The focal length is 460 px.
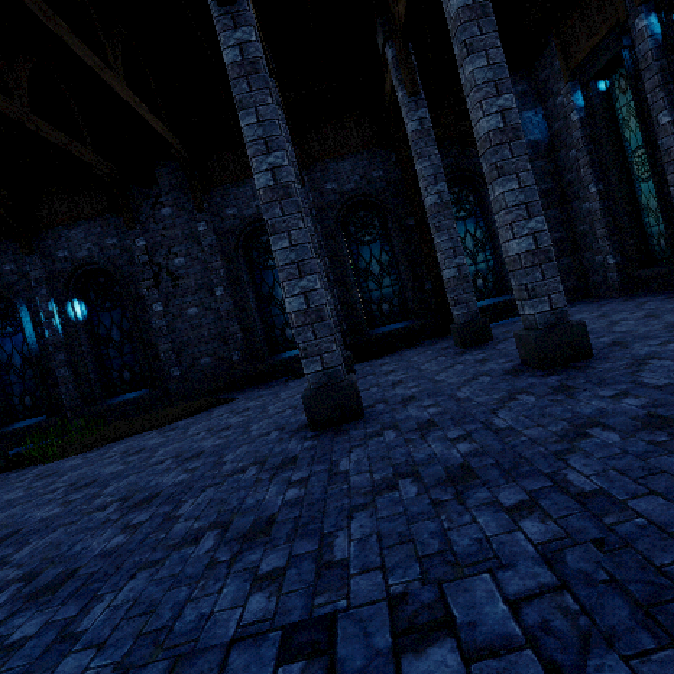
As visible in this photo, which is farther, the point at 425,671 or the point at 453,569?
the point at 453,569

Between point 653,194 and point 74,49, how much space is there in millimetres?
12006

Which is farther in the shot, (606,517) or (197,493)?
(197,493)

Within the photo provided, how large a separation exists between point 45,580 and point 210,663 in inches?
85.1

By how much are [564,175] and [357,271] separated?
666cm

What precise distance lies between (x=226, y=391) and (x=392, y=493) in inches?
437

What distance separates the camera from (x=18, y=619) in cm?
311

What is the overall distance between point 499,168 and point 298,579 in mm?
5284

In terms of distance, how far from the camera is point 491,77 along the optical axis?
573cm

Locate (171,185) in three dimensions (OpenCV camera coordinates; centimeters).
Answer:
(-478, -444, 1360)

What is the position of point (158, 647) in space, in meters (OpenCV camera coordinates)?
(-0.86, 1.50, 2.37)

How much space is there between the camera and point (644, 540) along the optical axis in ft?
6.79

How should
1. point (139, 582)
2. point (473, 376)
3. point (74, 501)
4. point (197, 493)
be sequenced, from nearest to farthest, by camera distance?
1. point (139, 582)
2. point (197, 493)
3. point (74, 501)
4. point (473, 376)

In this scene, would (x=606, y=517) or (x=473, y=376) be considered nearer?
(x=606, y=517)

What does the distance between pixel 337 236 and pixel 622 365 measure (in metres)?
9.37

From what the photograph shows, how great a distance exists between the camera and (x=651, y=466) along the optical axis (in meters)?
2.69

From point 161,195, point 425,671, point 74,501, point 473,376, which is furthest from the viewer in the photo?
point 161,195

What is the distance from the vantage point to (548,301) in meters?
5.84

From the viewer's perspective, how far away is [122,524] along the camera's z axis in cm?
443

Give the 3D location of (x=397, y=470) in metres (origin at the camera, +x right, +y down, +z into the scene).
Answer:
(0.50, 1.08, 3.80)

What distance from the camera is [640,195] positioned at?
1068 centimetres

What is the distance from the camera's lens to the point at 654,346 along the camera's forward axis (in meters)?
5.51

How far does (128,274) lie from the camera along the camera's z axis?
13772 millimetres
